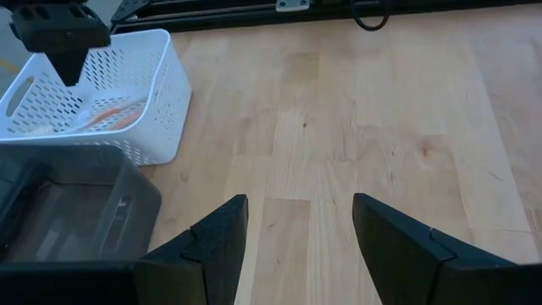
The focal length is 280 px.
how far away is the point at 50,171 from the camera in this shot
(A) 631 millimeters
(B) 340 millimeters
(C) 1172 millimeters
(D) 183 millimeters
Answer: B
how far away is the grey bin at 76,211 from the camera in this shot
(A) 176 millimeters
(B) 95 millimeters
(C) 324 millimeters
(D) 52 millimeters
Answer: C
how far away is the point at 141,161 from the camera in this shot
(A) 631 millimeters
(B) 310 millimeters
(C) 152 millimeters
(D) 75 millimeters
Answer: B
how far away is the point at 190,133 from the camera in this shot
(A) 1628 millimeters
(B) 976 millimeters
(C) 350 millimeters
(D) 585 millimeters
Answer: C
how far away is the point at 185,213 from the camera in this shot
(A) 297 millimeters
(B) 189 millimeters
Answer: A
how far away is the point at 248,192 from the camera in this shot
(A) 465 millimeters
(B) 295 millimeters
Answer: B
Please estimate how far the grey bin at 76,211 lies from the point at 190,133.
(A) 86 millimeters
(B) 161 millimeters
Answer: B
